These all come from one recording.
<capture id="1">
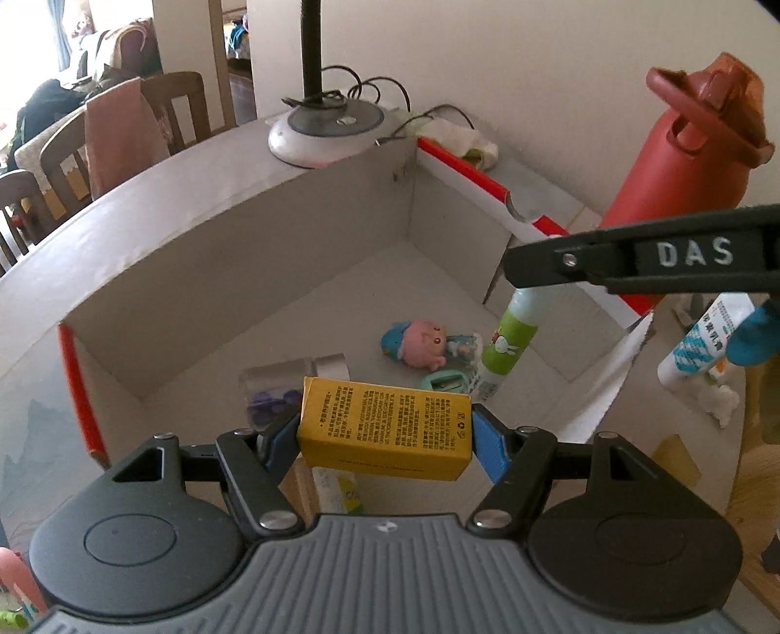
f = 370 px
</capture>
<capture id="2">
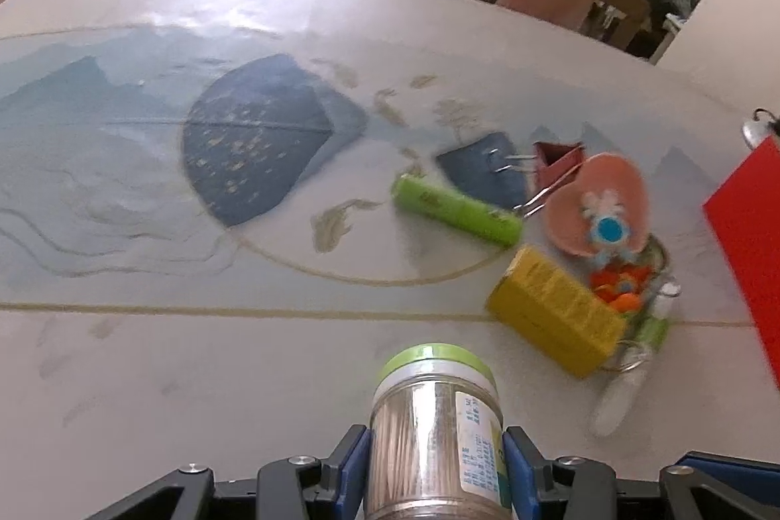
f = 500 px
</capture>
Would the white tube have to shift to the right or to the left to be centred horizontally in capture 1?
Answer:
left
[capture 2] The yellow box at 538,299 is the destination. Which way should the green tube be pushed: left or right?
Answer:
right
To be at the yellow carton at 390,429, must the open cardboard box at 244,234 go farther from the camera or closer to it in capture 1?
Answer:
closer
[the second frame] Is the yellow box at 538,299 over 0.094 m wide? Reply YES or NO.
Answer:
NO
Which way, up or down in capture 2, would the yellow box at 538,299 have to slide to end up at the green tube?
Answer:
up
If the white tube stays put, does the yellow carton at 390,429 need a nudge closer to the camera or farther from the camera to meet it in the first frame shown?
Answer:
farther
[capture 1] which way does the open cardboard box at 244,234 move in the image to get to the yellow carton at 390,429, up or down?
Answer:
down
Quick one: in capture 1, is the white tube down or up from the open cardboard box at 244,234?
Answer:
down
